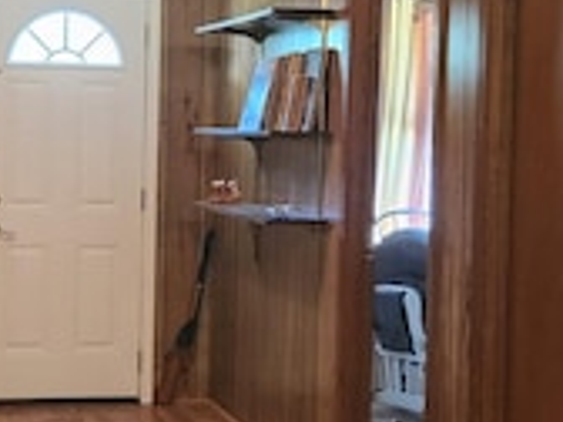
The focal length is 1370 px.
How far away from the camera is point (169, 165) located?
21.5 feet

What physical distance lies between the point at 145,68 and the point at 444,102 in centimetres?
272

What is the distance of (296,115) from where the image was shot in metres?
5.10

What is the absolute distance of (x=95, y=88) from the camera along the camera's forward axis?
641 cm

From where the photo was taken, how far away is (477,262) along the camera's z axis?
379 cm

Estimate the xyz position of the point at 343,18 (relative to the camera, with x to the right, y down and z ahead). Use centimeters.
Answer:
(21, -68, 483)

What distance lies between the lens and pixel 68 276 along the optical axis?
6.45 metres

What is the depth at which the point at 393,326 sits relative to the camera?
6.28 meters

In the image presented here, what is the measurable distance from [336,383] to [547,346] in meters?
1.44

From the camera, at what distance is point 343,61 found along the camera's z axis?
4.85m

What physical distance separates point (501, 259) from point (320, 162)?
4.78ft

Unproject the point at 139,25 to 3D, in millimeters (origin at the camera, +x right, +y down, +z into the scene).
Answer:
(-680, -884, 6436)

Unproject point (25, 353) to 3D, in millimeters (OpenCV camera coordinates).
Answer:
(-1223, 679, 6423)

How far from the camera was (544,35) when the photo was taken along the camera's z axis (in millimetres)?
3572

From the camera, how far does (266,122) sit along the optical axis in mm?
5362
